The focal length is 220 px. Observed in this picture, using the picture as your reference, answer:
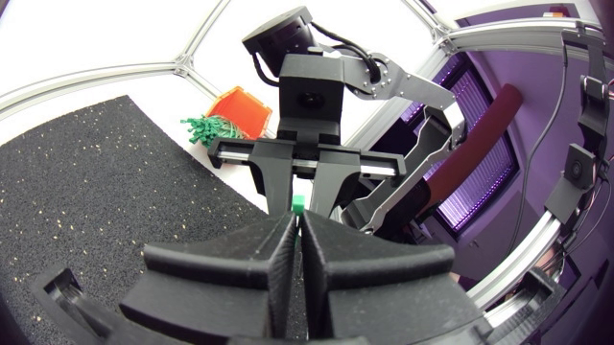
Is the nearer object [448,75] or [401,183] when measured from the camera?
[401,183]

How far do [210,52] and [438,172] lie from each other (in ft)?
7.710

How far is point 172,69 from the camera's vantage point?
0.664 metres

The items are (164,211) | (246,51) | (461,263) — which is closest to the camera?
(164,211)

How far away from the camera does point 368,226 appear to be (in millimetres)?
416

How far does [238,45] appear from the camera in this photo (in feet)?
2.315

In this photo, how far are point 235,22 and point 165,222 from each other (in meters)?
0.714

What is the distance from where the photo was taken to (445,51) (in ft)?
1.951

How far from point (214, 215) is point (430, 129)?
464 mm

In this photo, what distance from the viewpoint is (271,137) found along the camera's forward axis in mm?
809

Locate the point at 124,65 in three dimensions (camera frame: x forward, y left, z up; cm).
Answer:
(42.7, 48.9, 25.6)

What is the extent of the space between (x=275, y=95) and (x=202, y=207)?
52.4cm

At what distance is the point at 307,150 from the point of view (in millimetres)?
185

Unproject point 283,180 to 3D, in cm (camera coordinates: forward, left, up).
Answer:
(15.5, 1.0, -1.7)

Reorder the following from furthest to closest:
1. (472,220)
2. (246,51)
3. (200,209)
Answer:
(472,220) → (246,51) → (200,209)

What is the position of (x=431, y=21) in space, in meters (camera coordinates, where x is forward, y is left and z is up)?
(0.569, -0.486, 0.492)

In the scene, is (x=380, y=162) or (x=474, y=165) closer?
(x=380, y=162)

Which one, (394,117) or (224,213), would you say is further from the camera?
(394,117)

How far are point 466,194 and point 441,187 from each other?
1336 mm

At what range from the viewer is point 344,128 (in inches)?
31.07

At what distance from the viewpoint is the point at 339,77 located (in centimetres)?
16.4

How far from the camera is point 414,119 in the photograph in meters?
2.349

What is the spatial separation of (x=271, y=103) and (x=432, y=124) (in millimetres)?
555
